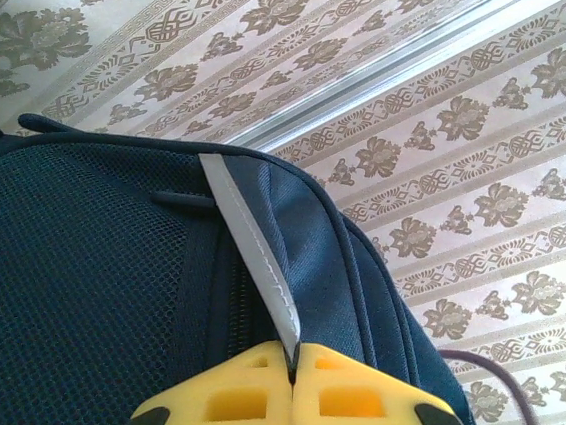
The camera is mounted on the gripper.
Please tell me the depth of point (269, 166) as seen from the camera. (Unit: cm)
Roughly 14.6 cm.

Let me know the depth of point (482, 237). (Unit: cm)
About 58.7 cm.

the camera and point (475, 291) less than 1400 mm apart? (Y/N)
Y.

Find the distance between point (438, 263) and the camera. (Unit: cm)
The depth is 61.2 cm.

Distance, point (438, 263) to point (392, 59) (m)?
0.322 m

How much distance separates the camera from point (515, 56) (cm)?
Somewhere near 55.0 cm.

